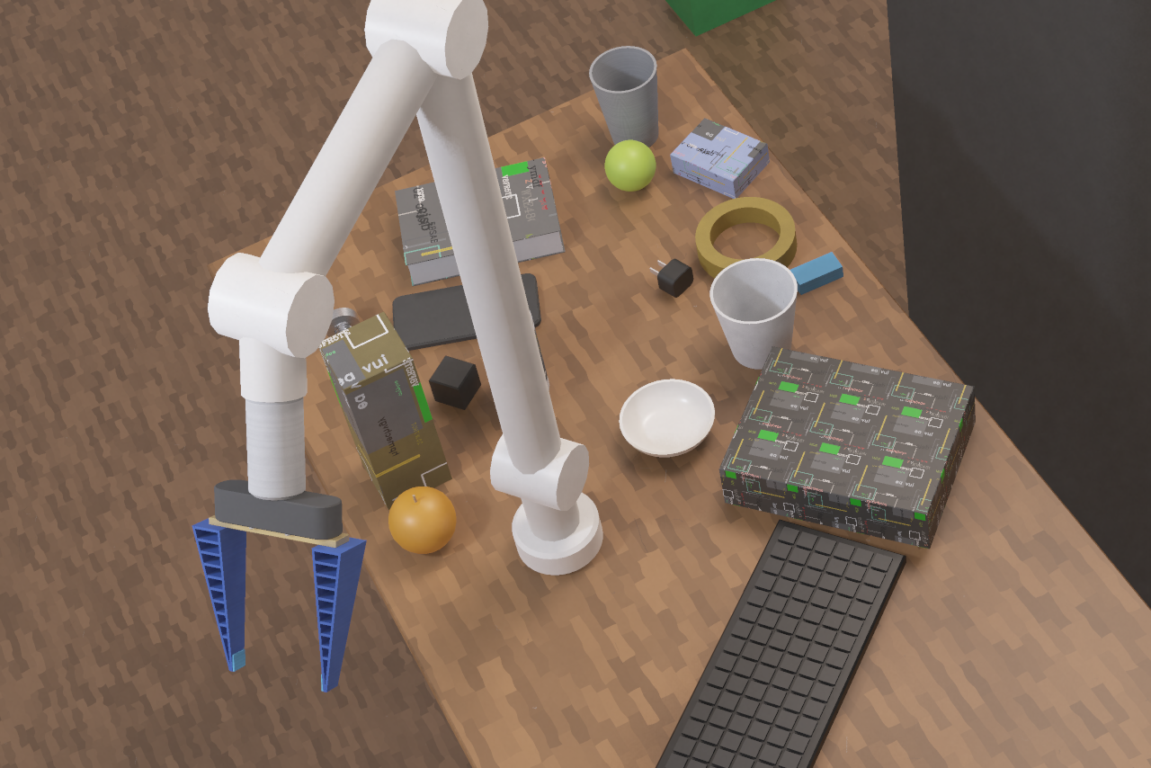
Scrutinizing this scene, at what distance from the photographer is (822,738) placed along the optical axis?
2.053 metres

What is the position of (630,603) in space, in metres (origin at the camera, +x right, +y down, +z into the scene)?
(0.053, 0.211, 2.193)

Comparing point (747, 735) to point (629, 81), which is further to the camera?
point (629, 81)

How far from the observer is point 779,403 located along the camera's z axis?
224.8 centimetres

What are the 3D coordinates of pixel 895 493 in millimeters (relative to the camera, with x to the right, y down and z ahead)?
(302, 103, 2157)

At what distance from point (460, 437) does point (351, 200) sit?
66.0cm

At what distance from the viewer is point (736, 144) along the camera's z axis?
2524mm

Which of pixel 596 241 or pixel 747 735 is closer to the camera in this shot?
pixel 747 735

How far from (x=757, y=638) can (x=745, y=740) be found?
4.27 inches

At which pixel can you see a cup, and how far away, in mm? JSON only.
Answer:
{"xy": [628, 93], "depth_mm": 2501}

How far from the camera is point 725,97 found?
2618 mm

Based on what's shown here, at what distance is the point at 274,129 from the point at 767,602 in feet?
6.355

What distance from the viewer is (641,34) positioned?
12.646ft

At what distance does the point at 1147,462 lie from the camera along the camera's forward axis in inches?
105.47

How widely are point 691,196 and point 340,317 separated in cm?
41.2

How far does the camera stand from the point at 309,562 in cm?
325.3

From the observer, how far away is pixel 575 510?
7.225 feet

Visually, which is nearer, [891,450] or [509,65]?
[891,450]
